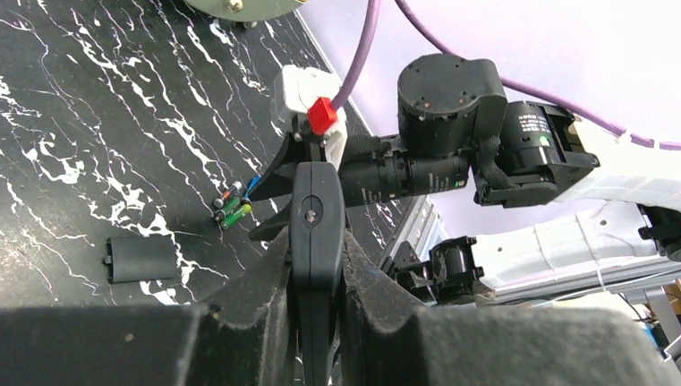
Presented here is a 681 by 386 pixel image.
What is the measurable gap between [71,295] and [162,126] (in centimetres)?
18.7

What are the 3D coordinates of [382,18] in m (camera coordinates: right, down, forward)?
(0.078, -0.327, 0.723)

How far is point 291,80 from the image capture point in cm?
25.6

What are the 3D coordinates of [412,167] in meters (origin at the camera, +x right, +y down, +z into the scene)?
(0.058, -0.020, 0.315)

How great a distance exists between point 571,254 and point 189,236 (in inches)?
17.40

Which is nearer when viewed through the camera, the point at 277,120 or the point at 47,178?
the point at 277,120

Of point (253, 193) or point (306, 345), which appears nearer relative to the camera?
point (306, 345)

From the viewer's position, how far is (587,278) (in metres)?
0.657

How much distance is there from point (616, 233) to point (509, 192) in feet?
0.779

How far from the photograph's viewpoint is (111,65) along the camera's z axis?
0.372m

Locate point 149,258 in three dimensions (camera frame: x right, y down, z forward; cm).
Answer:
(-16.5, 5.7, 32.8)

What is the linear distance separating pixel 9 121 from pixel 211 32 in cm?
29.0

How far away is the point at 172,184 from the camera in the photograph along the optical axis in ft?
1.243

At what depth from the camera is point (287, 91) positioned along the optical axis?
25.0cm

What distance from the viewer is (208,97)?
462mm

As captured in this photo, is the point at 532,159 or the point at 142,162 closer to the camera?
the point at 532,159

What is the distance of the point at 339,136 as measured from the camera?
0.866 ft

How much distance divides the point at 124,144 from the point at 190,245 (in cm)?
11.3

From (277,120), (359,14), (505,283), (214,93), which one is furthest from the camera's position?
(359,14)

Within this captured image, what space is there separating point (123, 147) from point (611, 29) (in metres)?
0.702

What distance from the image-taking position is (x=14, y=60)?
30.3cm

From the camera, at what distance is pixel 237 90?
0.507m

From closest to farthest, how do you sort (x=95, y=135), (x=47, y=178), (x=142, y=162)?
(x=47, y=178), (x=95, y=135), (x=142, y=162)
